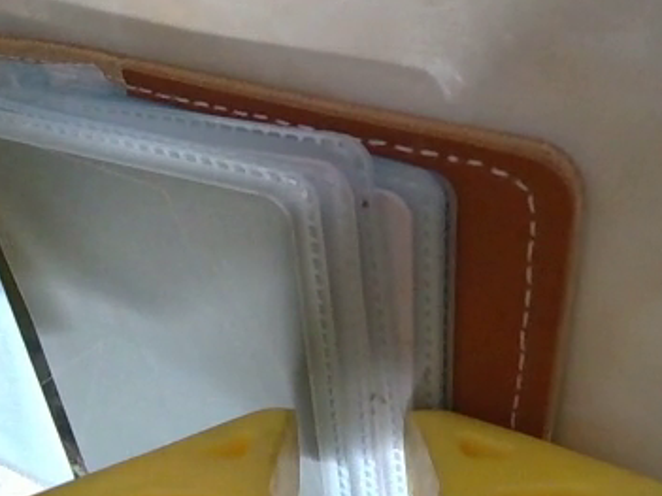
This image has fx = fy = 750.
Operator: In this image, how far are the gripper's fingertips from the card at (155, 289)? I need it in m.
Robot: 0.033 m
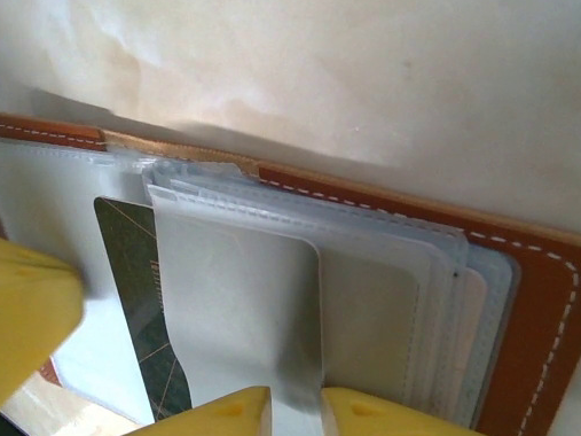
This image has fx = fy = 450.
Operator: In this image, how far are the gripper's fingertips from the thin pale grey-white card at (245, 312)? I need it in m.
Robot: 0.023 m
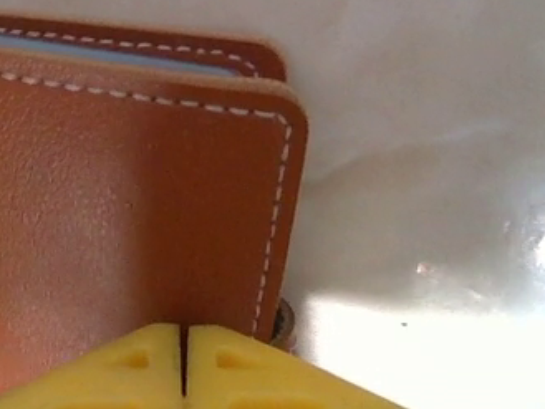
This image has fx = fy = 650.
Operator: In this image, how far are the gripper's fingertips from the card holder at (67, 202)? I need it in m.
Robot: 0.028 m
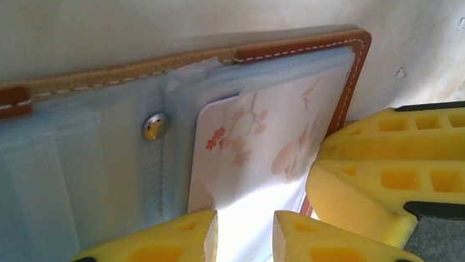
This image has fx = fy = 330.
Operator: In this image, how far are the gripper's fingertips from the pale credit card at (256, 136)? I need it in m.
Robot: 0.026 m
